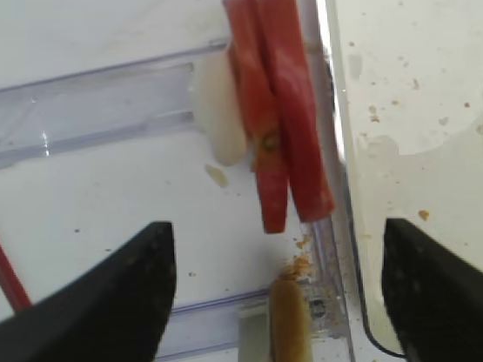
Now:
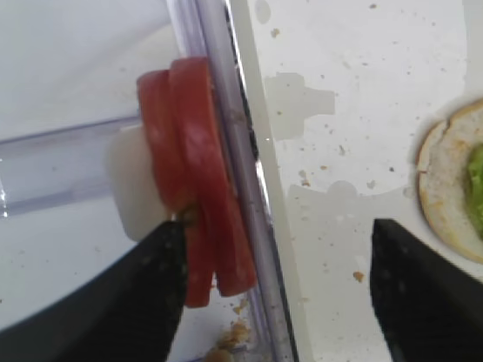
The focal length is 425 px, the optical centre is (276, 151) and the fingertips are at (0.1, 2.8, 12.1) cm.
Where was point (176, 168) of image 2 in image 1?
[263, 90]
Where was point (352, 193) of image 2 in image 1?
[423, 130]
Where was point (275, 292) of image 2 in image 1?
[339, 228]
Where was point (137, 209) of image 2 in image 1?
[223, 133]
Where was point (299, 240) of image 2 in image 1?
[365, 178]
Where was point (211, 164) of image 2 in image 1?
[300, 86]
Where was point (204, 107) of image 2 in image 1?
[293, 27]
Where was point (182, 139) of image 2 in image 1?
[271, 60]
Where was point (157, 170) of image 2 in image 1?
[242, 93]
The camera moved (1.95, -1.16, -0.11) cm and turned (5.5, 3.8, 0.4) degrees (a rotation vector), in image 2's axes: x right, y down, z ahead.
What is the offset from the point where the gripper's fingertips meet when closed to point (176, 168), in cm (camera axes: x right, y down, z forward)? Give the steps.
Match in image 1: (263, 90)
Lens distortion: small
With the camera's turn undone = (263, 90) rotated by (-5.5, -3.8, -0.4) degrees = (235, 131)
Disparity in x = 235 - 176 = 59 px
Pixels from centre = 235 - 276 = -41 px
Depth = (focal length * move right - pixels from centre * move ahead) / disparity = (425 * 1.95 - (-41) * (-0.11)) / 59 = (828.75 - 4.51) / 59 = 824.24 / 59 = 14.0 cm
Right of the camera = (x - centre x) * depth / focal length = (176 - 276) * 14.0 / 425 = -3.3 cm
Down from the camera = (y - centre y) * depth / focal length = (168 - 151) * 14.0 / 425 = 0.6 cm
From the fingertips = (right, down, depth) - fingertips = (-3.3, 0.6, 14.0) - (0.1, 2.8, 12.1) = (-3.4, -2.2, 1.9) cm
If I closed now, would that point be between the fingertips? no
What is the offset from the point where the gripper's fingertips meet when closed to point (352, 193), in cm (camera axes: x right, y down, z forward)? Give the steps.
Match in image 1: (423, 130)
Lens distortion: small
With the camera's turn undone = (423, 130) rotated by (-5.5, -3.8, -0.4) degrees = (392, 170)
Disparity in x = 392 - 352 = 40 px
Pixels from centre = 392 - 276 = 116 px
Depth = (focal length * move right - pixels from centre * move ahead) / disparity = (425 * 1.95 - 116 * (-0.11)) / 40 = (828.75 - (-12.76)) / 40 = 841.51 / 40 = 21.0 cm
Right of the camera = (x - centre x) * depth / focal length = (352 - 276) * 21.0 / 425 = 3.8 cm
Down from the camera = (y - centre y) * depth / focal length = (193 - 151) * 21.0 / 425 = 2.1 cm
From the fingertips = (right, down, depth) - fingertips = (3.8, 2.1, 21.0) - (0.1, 2.8, 12.1) = (3.7, -0.7, 8.9) cm
If I closed now, would that point be between the fingertips? no
